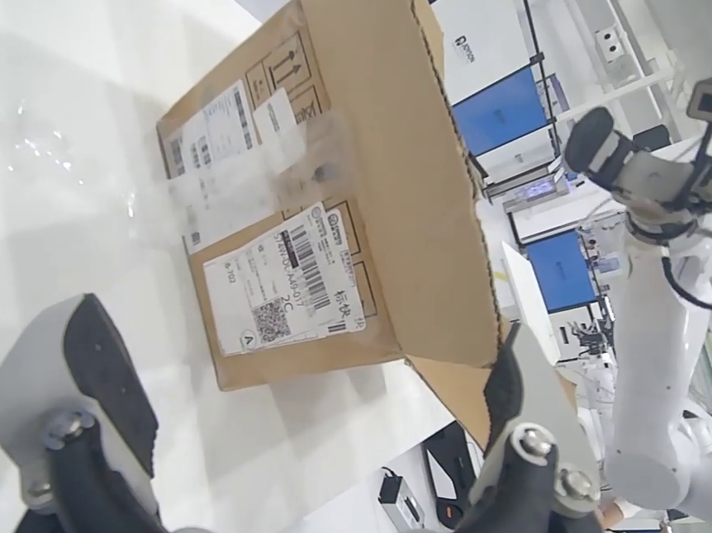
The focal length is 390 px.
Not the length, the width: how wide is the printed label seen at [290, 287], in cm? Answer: Something like 7.7 centimetres.
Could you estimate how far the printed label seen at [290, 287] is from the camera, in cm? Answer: It's 26.4 centimetres away.
